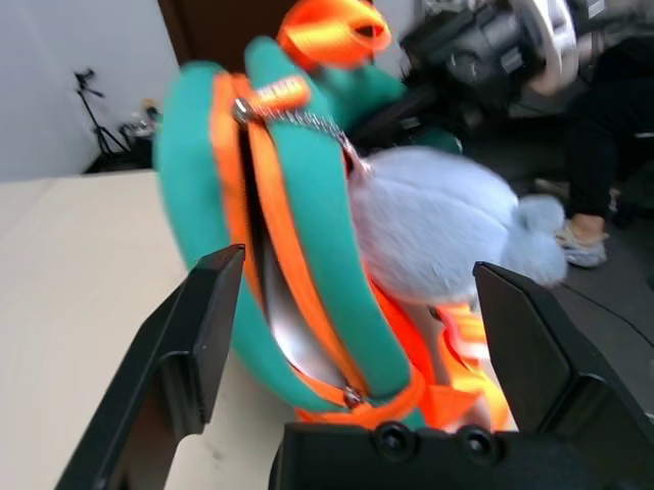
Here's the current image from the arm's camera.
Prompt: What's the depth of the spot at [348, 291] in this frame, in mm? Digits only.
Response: 160

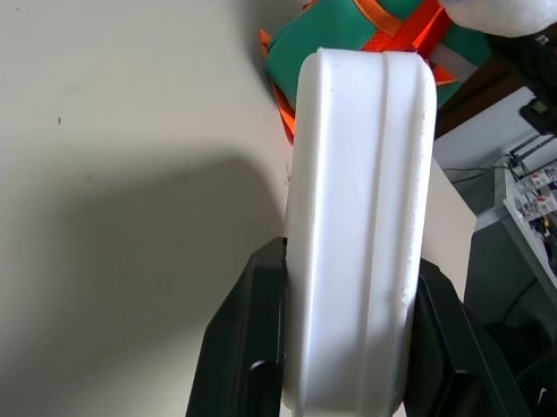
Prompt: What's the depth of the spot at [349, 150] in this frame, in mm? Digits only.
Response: 100

